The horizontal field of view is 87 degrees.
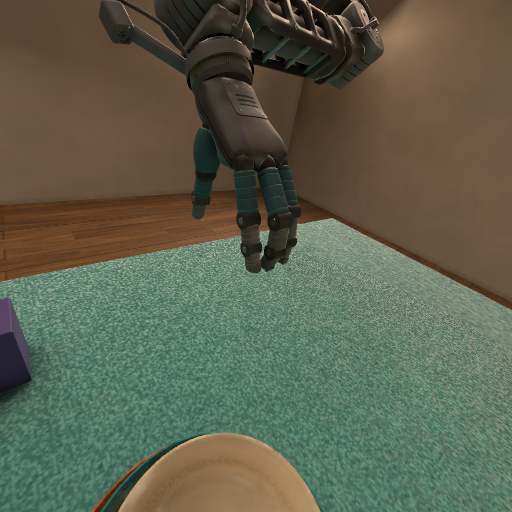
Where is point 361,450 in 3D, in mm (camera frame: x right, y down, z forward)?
(119, 220, 307)

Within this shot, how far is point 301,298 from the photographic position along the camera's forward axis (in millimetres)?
529

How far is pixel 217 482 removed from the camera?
17.0cm

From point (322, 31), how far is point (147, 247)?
1843 mm

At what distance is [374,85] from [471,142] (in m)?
1.076

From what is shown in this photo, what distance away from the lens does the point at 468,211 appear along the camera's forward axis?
7.571 feet

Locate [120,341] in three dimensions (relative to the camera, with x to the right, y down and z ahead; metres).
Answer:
(-0.188, 0.118, 0.375)

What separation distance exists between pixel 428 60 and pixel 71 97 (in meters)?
2.932

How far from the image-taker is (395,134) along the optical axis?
2.628m

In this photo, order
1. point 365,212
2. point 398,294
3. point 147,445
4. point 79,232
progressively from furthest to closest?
1. point 365,212
2. point 79,232
3. point 398,294
4. point 147,445

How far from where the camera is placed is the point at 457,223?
2385 millimetres

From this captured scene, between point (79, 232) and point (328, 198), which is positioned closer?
point (79, 232)

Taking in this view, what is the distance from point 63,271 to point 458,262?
291.9 centimetres

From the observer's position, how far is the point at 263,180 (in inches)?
8.82

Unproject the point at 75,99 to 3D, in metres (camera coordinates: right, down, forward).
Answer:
(-1.396, -1.211, 2.095)

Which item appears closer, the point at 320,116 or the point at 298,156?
the point at 320,116

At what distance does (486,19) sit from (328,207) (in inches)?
77.36

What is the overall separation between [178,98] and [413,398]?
289.7 cm

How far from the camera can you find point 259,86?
298.8 cm

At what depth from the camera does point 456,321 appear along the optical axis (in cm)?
55.2

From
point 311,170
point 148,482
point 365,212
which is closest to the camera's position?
point 148,482

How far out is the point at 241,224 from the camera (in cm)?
22.9

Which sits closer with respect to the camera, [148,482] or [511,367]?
[148,482]
